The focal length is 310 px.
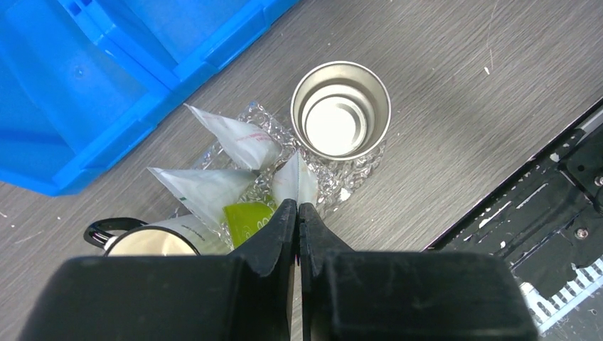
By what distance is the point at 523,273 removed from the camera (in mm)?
306

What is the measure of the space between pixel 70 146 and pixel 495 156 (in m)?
0.459

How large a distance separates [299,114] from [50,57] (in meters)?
0.306

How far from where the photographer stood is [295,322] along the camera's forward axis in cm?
32.4

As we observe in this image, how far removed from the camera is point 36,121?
1.064ft

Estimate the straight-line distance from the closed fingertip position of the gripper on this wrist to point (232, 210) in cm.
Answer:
4.8

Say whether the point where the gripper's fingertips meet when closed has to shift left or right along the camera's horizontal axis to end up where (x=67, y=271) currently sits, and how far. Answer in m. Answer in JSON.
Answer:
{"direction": "left", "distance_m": 0.023}

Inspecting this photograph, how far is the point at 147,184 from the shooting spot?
336 mm

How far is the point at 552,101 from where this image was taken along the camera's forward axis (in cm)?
30.8

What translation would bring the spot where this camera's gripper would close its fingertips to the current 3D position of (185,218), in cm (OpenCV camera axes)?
(-10.0, 2.3, 12.3)

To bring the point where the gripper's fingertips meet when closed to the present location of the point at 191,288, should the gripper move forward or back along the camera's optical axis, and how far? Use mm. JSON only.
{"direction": "back", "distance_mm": 117}

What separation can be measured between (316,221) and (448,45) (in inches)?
11.42

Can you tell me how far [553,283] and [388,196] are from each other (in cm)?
18.3

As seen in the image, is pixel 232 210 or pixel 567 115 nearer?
pixel 232 210

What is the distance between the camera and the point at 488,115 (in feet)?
1.025

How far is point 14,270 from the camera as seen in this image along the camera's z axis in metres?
0.345

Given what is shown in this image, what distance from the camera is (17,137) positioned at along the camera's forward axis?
287 millimetres

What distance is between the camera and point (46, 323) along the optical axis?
30 millimetres

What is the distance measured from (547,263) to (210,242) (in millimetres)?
326

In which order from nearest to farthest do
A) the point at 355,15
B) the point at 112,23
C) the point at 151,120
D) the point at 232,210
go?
the point at 232,210 → the point at 112,23 → the point at 151,120 → the point at 355,15

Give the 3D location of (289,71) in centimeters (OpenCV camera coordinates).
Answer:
(-1.2, -10.8, 32.6)

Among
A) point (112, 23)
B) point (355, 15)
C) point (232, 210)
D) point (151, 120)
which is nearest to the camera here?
point (232, 210)

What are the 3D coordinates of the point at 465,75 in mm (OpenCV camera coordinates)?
(169, -100, 314)

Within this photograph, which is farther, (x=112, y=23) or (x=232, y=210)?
(x=112, y=23)

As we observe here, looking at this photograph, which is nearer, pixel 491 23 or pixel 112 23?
pixel 112 23

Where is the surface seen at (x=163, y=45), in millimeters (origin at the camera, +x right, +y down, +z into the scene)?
(-151, -139, 333)

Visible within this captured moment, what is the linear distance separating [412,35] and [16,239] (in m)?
0.491
